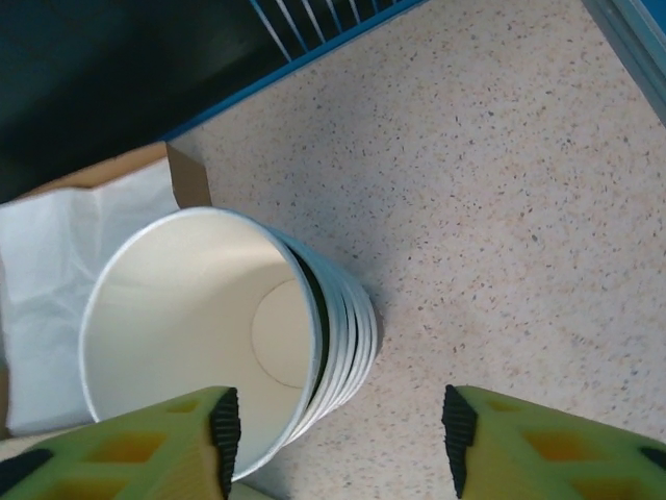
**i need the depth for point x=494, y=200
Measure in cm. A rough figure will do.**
31 centimetres.

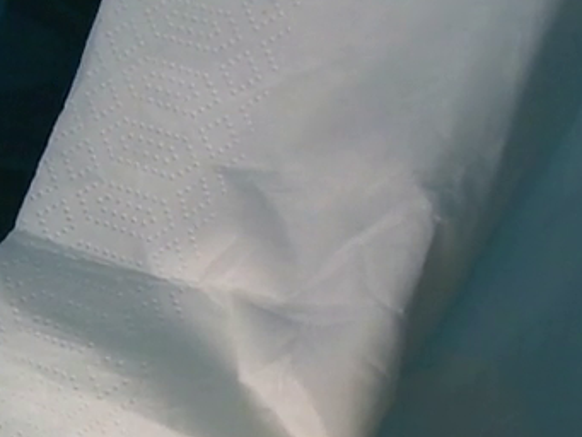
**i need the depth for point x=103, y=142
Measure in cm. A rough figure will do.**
12 centimetres.

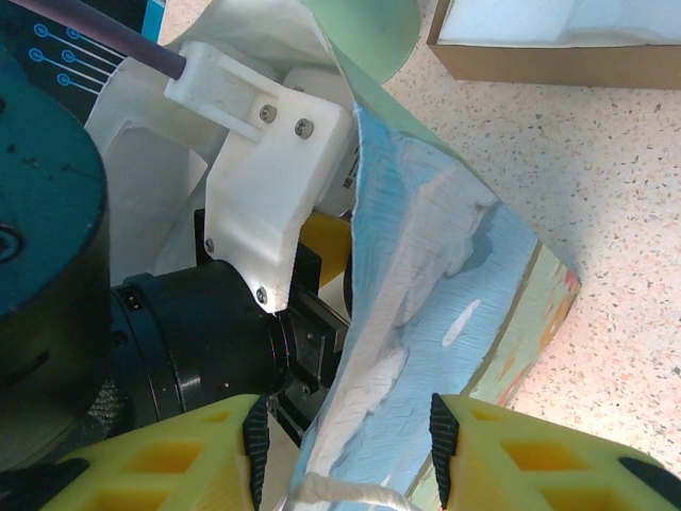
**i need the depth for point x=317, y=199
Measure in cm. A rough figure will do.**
13 centimetres.

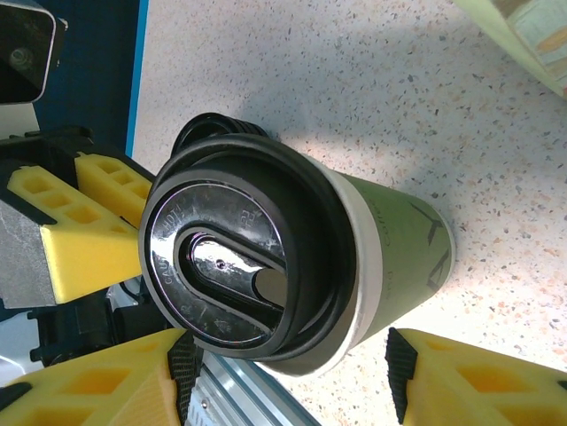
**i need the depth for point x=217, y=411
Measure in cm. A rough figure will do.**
38 centimetres.

